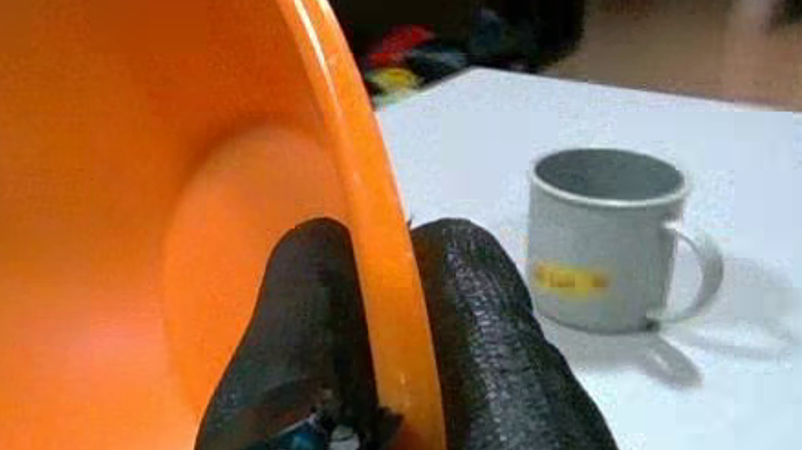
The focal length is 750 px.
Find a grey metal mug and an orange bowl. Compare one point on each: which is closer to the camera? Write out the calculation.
Grey metal mug: pixel (610, 240), depth ≈ 39.7 cm
Orange bowl: pixel (85, 218), depth ≈ 17.8 cm
Comparison: 17.8 < 39.7
Closer: orange bowl
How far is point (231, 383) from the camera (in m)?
0.067
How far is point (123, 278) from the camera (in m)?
0.180
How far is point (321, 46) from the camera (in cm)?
6.8
